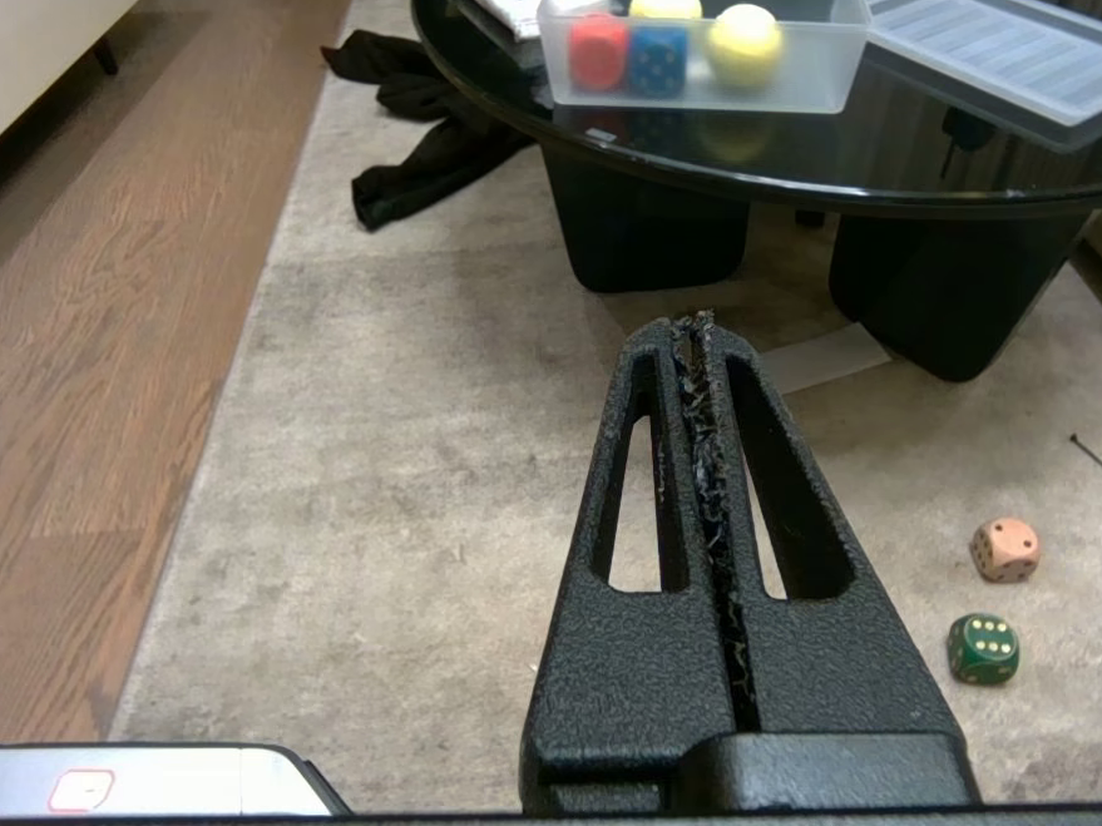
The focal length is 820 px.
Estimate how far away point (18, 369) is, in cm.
105.8
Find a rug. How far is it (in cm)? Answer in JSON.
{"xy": [350, 617], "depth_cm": 79.6}
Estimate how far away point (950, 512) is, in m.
0.879
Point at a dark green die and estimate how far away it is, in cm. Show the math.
Position in the image: (986, 648)
Edge pixels: (948, 648), (1019, 648)
Size in the image = 1019 - 948 = 71 px
Physical size ≈ 5.9 cm
Depth = focal length * physical size / size in the image = 820 * 5.9 / 71 = 68.1 cm
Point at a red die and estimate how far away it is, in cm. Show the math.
Position in the image: (596, 31)
Edge pixels: (598, 14), (598, 89)
Size in the image = 89 - 14 = 75 px
Physical size ≈ 5.7 cm
Depth = focal length * physical size / size in the image = 820 * 5.7 / 75 = 62.3 cm
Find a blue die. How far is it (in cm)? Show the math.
Position in the image: (657, 47)
Edge pixels: (654, 96), (660, 25)
Size in the image = sqrt((660 - 654)^2 + (96 - 25)^2) = 71 px
Physical size ≈ 5.4 cm
Depth = focal length * physical size / size in the image = 820 * 5.4 / 71 = 62.4 cm
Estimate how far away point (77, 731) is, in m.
0.724
